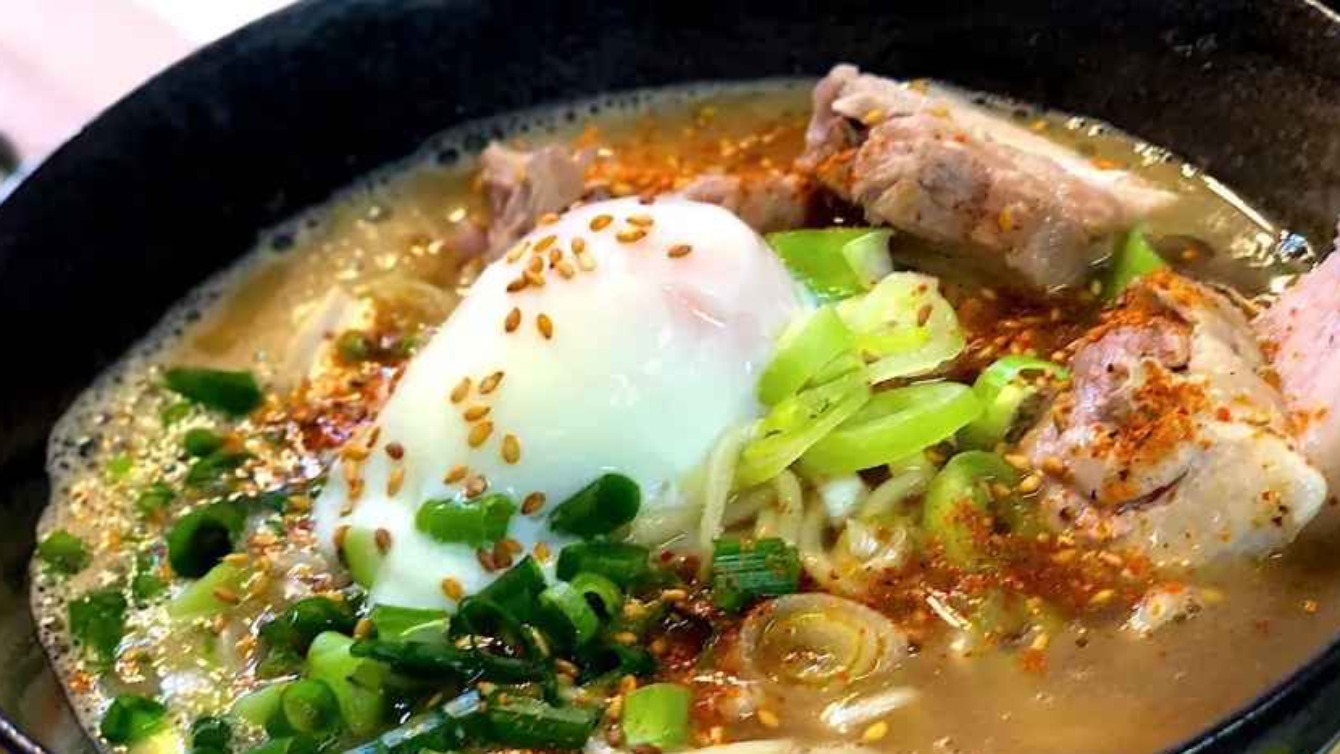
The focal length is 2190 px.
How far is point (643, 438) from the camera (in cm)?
25.2
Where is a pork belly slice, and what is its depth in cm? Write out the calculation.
Location: (969, 176)
Edges: (811, 121), (1121, 228)
Size in pixels = √((1121 - 811)² + (228 - 121)²) = 328 px
True size ≈ 4.1 cm
Depth = focal length · true size / size in pixels = 2190 · 4.1 / 328 = 27.4 cm
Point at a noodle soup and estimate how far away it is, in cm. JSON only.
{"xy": [722, 494], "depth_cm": 24.9}
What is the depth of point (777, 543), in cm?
24.3
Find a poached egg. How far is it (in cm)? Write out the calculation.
Location: (567, 383)
Edges: (325, 548), (761, 238)
Size in pixels = √((761 - 325)² + (548 - 238)²) = 535 px
True size ≈ 6.2 cm
Depth = focal length · true size / size in pixels = 2190 · 6.2 / 535 = 25.4 cm
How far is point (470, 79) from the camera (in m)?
0.314
